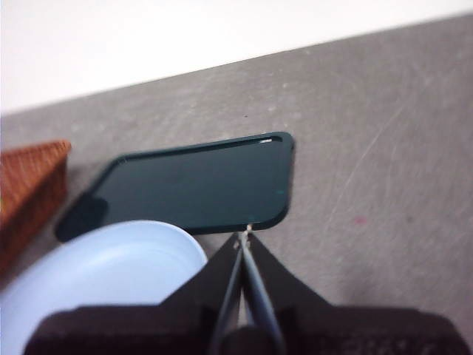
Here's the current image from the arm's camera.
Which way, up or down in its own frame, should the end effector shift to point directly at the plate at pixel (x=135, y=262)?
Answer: down
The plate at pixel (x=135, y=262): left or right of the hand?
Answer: left
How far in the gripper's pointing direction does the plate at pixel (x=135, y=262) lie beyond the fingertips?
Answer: 5.9in
